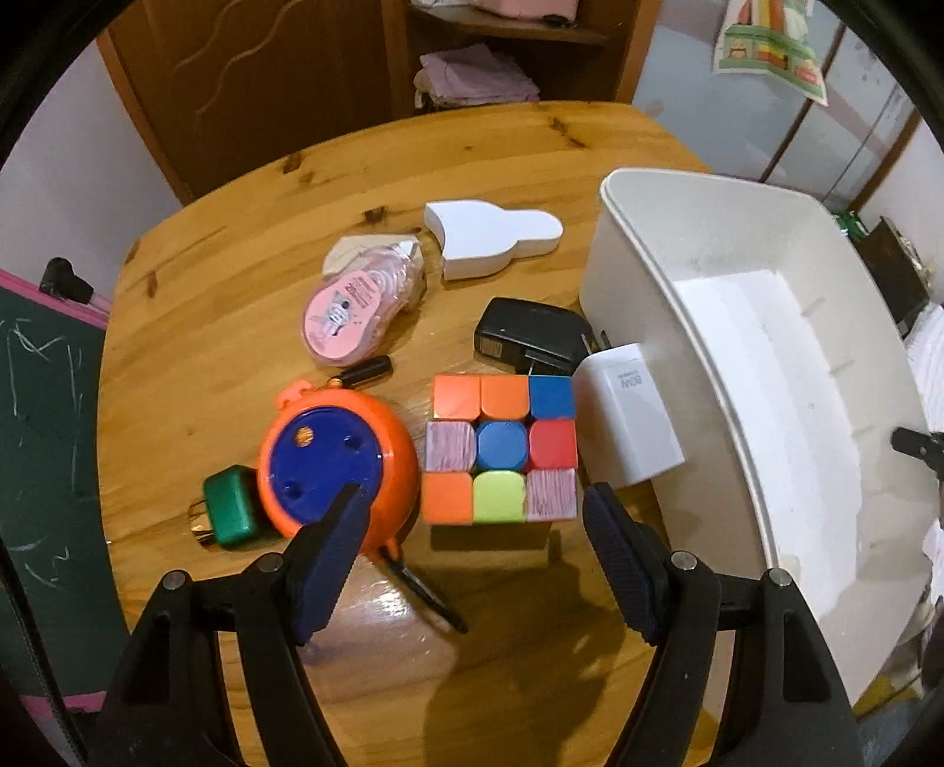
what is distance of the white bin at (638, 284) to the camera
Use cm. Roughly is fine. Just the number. 13
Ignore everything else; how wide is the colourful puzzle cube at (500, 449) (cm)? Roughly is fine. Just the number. 5
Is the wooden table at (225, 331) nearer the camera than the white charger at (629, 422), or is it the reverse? white charger
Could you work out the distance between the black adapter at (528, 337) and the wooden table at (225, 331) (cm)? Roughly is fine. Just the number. 20
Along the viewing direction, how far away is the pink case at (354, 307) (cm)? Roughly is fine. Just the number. 17
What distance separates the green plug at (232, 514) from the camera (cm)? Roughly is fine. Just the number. 13
